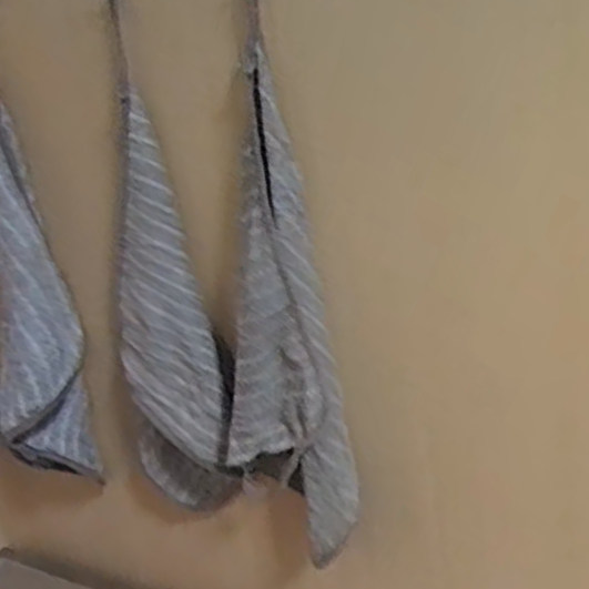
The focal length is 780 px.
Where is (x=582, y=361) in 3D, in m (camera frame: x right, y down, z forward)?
(0.182, 0.042, 0.497)

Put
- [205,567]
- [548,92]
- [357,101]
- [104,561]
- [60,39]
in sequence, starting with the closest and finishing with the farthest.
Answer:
[548,92] → [357,101] → [60,39] → [205,567] → [104,561]

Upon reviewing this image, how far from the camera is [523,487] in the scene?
55.2cm

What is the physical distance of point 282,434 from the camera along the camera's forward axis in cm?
55.8

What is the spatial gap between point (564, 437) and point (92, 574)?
0.527 metres

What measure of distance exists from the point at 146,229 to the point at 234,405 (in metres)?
0.144

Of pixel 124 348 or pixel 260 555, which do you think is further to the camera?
pixel 260 555

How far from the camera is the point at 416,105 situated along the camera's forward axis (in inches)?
19.30

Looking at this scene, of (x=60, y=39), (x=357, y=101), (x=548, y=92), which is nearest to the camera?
(x=548, y=92)

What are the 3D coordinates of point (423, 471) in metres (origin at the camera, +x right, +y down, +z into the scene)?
(0.096, 0.132, 0.587)

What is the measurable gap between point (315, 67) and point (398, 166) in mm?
84

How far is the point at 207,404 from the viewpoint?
591mm

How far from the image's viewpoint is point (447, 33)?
1.514ft

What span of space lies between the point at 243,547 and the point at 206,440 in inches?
6.95

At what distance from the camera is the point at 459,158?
0.495 meters

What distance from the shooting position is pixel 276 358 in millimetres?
537

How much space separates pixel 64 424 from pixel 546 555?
0.394 metres

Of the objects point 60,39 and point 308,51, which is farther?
point 60,39

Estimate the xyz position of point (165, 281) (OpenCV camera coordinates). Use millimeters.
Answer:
(-96, -10, 580)

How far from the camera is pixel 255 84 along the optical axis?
48.9 centimetres

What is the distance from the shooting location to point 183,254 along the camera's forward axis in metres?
0.581

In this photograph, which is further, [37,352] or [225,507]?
[225,507]
